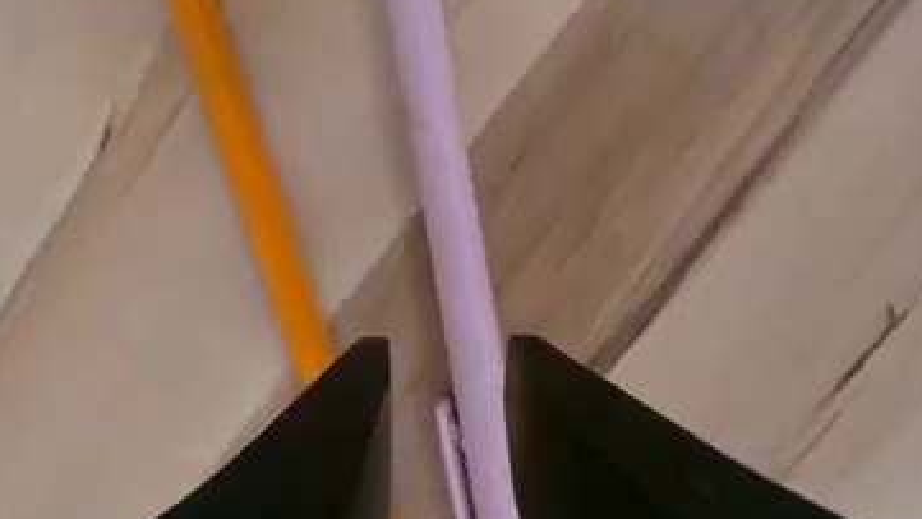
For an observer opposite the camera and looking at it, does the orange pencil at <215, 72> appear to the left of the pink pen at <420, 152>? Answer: no
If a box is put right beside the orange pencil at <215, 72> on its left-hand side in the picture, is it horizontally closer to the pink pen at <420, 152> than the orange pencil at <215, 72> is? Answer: no
